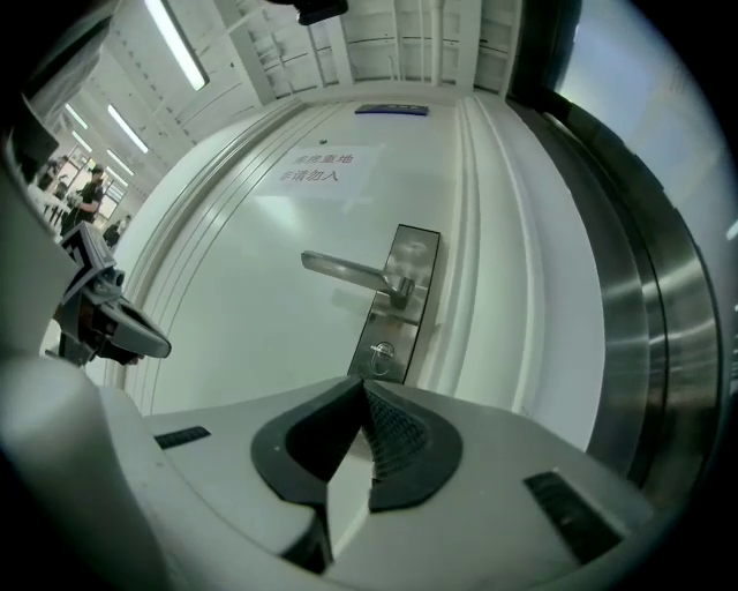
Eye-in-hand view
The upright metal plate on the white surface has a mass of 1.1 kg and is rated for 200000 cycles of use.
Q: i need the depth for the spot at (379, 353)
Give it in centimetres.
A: It's 21.1 cm away.
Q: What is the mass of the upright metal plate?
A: The upright metal plate has a mass of 1.1 kg.
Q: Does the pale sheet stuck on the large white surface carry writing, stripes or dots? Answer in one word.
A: Writing
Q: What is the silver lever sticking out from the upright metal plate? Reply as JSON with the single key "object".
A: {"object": "door handle"}
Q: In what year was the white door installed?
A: Can't tell from the photo
